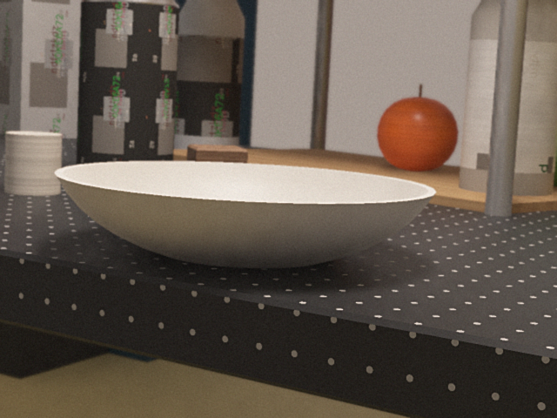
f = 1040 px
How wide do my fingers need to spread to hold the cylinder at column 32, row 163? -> 1.2 inches
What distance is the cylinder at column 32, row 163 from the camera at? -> 23.4 inches
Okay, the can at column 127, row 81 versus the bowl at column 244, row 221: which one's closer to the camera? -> The bowl
